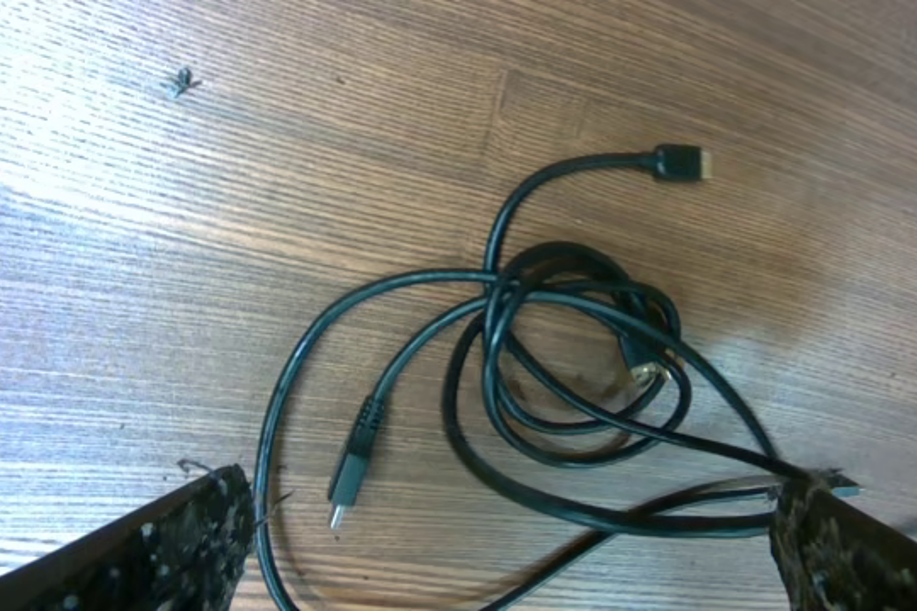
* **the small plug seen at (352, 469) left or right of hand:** Left
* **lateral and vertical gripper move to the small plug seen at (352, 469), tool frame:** 0.071 meters left and 0.092 meters down
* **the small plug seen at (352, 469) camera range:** 0.232 meters
